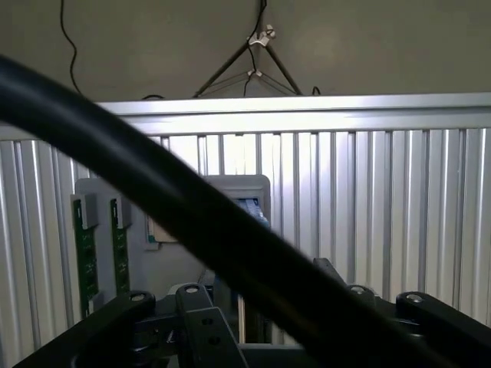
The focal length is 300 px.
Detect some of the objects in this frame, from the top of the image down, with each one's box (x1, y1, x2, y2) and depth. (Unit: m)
black tripod stand: [193, 25, 302, 98]; 0.762 m
corrugated metal panel: [0, 110, 491, 366]; 0.330 m
gray plastic panel: [75, 176, 271, 303]; 0.323 m
green circuit board: [110, 199, 130, 295]; 0.304 m
green circuit board: [73, 200, 99, 318]; 0.300 m

